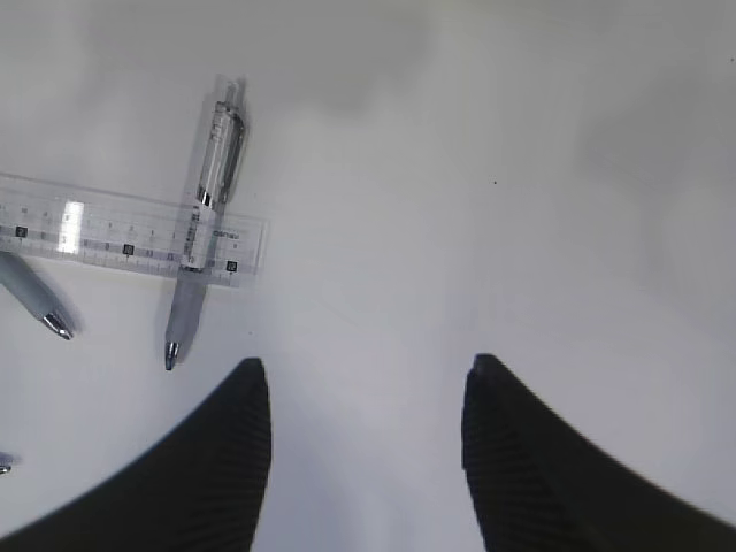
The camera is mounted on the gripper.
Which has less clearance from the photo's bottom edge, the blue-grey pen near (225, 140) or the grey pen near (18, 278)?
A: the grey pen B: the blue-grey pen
A
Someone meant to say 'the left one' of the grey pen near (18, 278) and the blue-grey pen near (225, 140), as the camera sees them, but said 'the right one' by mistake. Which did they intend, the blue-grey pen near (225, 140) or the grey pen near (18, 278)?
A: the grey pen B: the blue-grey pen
A
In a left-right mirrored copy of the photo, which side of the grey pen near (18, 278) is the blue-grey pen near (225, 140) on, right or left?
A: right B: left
B
